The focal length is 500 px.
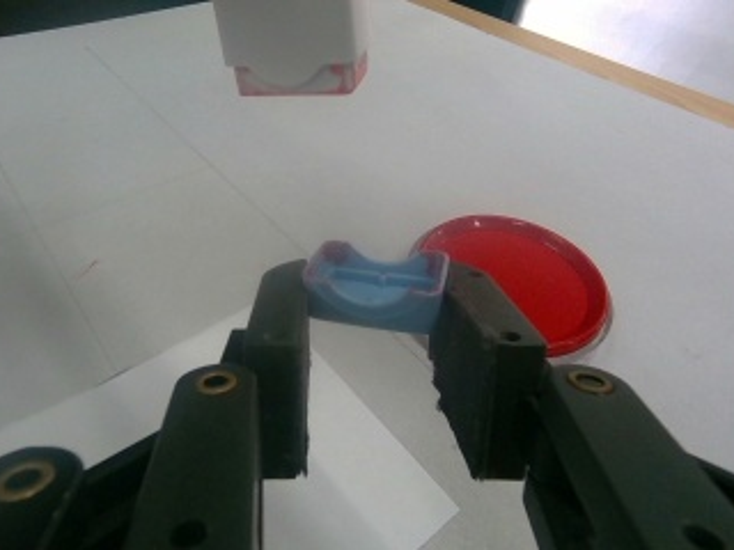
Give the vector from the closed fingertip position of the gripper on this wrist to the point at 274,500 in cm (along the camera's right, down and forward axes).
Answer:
(-2.7, 6.0, 3.2)

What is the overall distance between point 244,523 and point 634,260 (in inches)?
9.31

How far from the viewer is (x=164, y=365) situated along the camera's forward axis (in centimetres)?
17.4

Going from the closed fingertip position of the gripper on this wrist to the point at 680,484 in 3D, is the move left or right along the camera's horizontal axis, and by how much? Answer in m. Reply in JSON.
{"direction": "right", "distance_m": 0.032}

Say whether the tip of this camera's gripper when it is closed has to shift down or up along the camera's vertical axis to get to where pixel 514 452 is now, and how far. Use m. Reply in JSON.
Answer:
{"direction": "down", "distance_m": 0.021}

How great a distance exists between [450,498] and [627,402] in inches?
3.90

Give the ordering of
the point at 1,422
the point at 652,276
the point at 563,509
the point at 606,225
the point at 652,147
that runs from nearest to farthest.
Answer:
the point at 563,509
the point at 1,422
the point at 652,276
the point at 606,225
the point at 652,147

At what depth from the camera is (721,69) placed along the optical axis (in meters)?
1.357

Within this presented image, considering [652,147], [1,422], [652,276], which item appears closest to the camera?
[1,422]

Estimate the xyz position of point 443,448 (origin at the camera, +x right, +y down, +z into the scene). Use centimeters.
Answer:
(2.4, 5.6, 16.3)

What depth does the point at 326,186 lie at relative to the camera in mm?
260

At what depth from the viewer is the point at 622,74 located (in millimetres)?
427

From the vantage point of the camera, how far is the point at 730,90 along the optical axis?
137.2 cm

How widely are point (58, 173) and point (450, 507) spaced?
0.809 ft

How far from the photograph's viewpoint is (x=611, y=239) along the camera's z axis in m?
0.248

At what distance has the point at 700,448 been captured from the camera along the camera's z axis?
0.567 ft

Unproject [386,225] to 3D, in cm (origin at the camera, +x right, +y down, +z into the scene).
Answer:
(0.9, -2.4, 24.0)

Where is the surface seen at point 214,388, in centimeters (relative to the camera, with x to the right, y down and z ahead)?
(-2.0, 1.5, 6.4)

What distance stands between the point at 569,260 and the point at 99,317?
19.1cm

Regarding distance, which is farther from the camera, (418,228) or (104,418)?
(418,228)

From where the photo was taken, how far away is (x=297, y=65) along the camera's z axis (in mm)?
85

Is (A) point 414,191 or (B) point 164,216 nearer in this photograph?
(B) point 164,216

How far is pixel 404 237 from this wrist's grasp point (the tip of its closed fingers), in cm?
12.7

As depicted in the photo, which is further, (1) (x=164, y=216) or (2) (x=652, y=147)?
(2) (x=652, y=147)

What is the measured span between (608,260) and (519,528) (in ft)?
0.450

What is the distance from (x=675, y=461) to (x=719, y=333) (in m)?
0.187

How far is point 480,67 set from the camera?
0.386 metres
